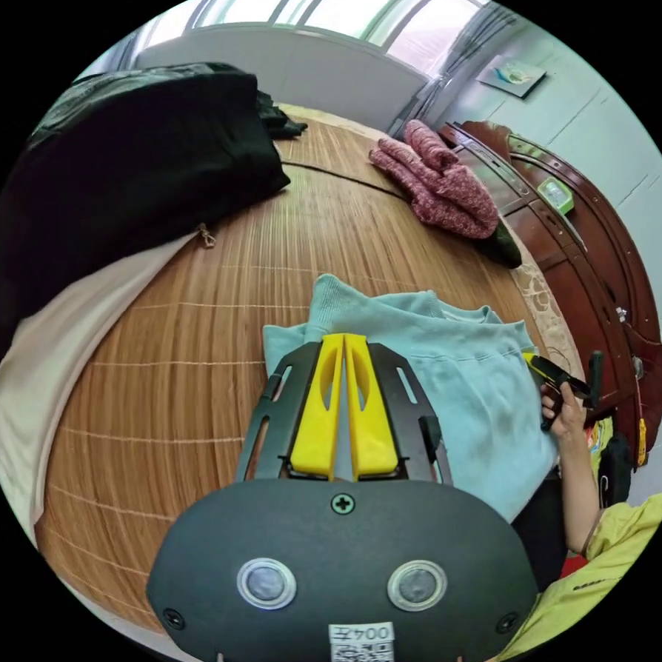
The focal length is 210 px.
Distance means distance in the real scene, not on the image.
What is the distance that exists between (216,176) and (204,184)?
0.026 m

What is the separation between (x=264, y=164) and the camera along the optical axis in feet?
1.120

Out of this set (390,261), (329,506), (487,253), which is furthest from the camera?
(487,253)

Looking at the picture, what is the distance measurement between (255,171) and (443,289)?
0.501 metres

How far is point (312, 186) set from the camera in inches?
18.56

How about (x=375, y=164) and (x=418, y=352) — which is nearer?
(x=418, y=352)

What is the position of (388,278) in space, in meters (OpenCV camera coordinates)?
(0.116, -0.109, 0.410)

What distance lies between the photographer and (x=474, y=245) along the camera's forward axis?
69.8 cm

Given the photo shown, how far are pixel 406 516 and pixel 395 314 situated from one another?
319mm

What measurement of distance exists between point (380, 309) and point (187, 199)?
0.375 meters

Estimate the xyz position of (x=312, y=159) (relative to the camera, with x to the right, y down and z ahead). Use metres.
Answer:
(-0.069, -0.560, 0.553)

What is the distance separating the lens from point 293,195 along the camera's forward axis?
0.428 metres

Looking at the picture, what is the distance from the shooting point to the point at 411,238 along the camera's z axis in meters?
0.516

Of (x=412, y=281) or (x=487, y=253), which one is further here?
(x=487, y=253)

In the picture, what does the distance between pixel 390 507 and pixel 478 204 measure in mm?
796

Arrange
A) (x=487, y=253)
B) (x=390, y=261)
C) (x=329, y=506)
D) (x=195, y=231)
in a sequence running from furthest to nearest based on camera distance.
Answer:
(x=487, y=253)
(x=390, y=261)
(x=195, y=231)
(x=329, y=506)

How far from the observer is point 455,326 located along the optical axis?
0.390 m

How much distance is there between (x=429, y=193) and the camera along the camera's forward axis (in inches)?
21.25

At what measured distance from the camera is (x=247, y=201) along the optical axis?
1.188ft

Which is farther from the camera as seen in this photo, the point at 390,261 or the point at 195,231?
the point at 390,261

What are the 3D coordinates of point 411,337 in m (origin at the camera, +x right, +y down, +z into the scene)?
(0.139, 0.010, 0.347)

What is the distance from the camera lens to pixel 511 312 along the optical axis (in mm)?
614

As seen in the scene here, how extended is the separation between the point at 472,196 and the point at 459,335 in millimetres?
474
